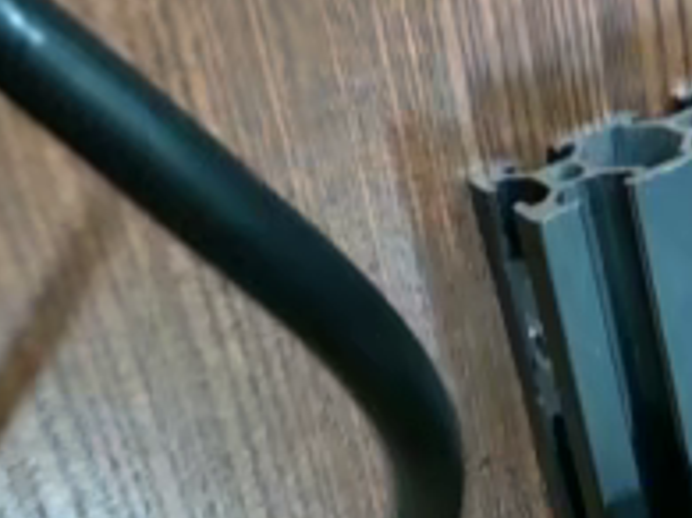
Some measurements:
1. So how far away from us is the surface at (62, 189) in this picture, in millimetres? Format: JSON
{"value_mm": 148}
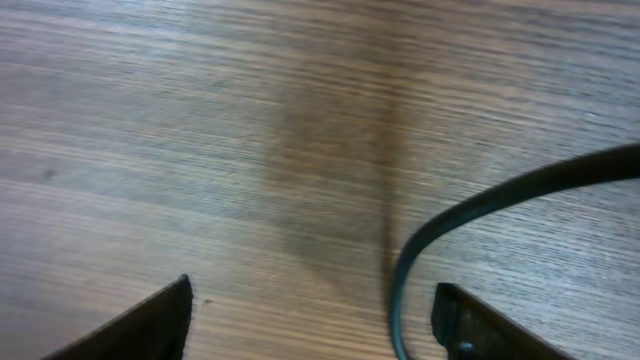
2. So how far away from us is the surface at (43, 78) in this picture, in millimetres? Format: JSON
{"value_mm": 108}
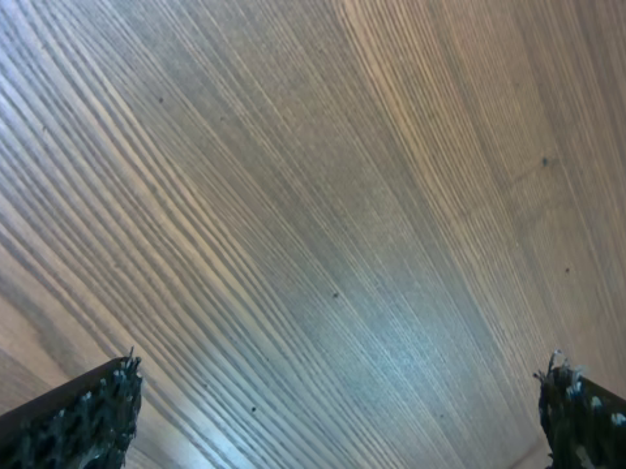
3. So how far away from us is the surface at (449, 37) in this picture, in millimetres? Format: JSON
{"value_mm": 249}
